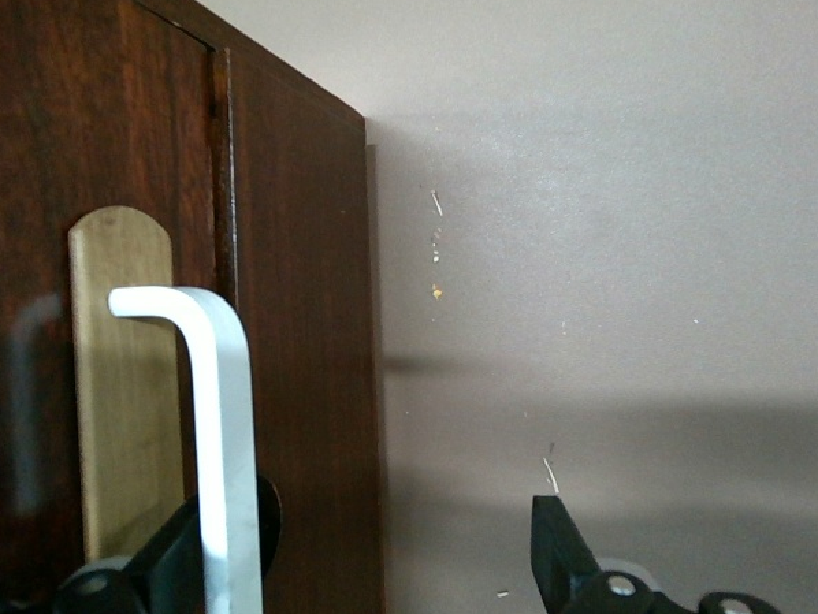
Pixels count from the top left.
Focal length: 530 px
**Is the handle located at [225, 425] left or right of the robot hand?
[1] left
[2] right**
1

**What's the horizontal offset of the pale wood plate located at [121, 384] from the tool tip in this view?
[1] right 6.2 cm
[2] left 6.2 cm**
2

